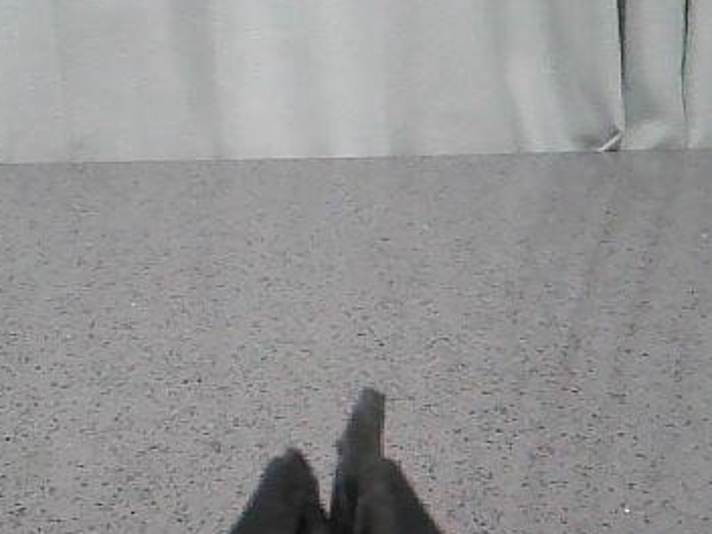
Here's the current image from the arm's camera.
Estimate depth: the spot at pixel (x=640, y=462).
a: 440 mm
b: 260 mm
-> a
Please tell me whether the spot at pixel (x=638, y=35) or the spot at pixel (x=332, y=397) is farther from the camera.
a: the spot at pixel (x=332, y=397)
b: the spot at pixel (x=638, y=35)
-> b
Looking at this photo, what's the depth of the spot at pixel (x=13, y=500)?
a: 781 mm
b: 413 mm
-> b
Which object lies further away from the lens, the spot at pixel (x=17, y=450) or the spot at pixel (x=239, y=270)?
a: the spot at pixel (x=17, y=450)
b: the spot at pixel (x=239, y=270)
-> b
What distance is the spot at pixel (x=189, y=249) from the camera at?
a: 214 mm
b: 377 mm
c: 663 mm
-> c
How far is it from the spot at pixel (x=17, y=450) over to the spot at pixel (x=638, y=35)?
a: 5242 mm
b: 1243 mm
c: 2552 mm
d: 605 mm
-> d
How far is the spot at pixel (x=13, y=500) from the spot at pixel (x=189, y=249)?
a: 274 mm
b: 194 mm
-> a
